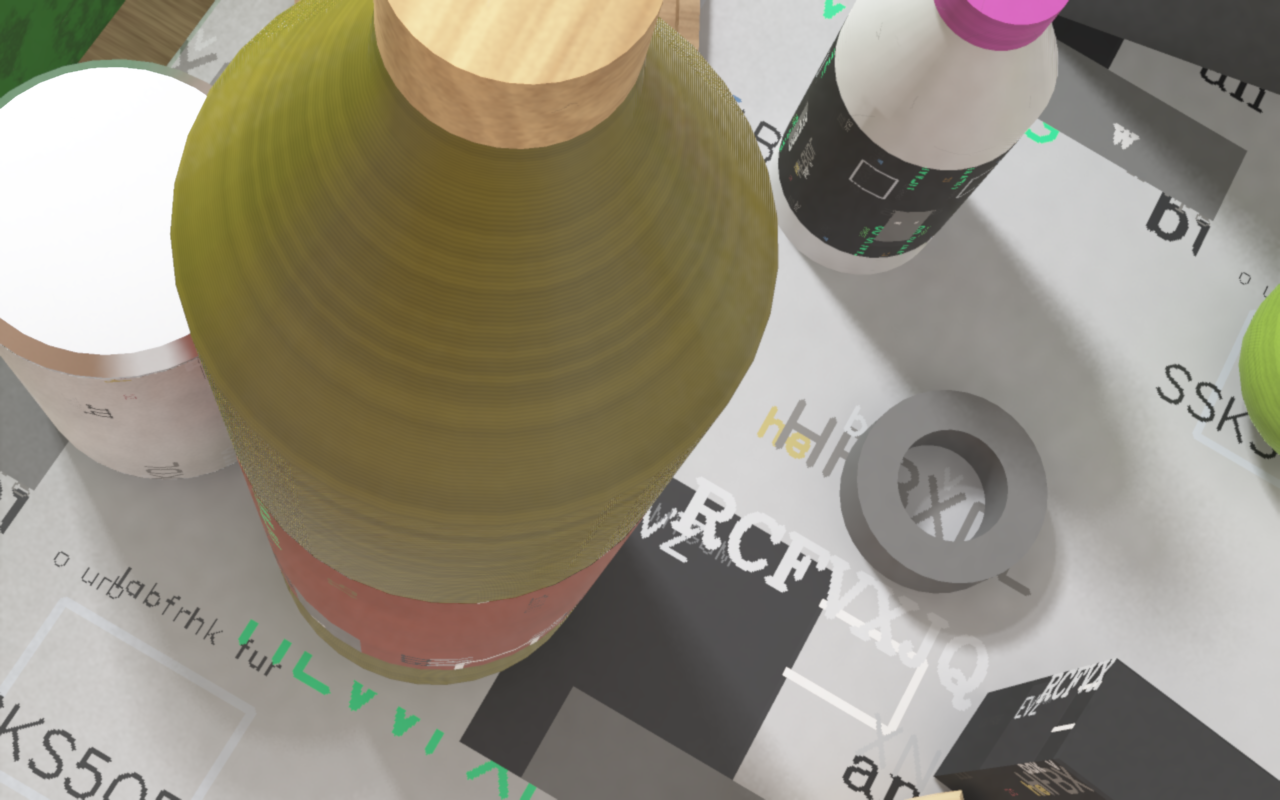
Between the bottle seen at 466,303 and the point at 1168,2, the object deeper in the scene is the point at 1168,2.
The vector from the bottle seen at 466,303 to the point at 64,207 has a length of 0.192 m.
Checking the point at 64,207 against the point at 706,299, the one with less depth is the point at 706,299.
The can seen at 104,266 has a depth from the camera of 0.360 m.
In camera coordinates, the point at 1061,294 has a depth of 0.512 m.
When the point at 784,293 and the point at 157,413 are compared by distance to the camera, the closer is the point at 157,413.
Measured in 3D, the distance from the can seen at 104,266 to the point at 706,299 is 0.183 m.
